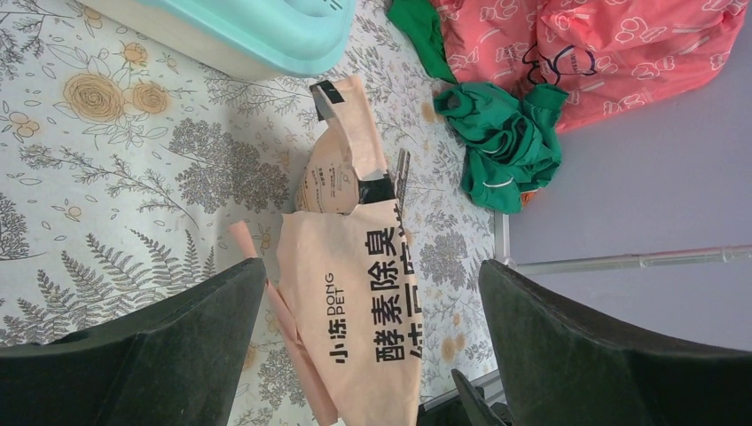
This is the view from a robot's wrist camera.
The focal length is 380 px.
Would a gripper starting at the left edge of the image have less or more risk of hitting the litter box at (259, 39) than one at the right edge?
more
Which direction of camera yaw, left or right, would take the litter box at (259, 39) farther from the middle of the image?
right
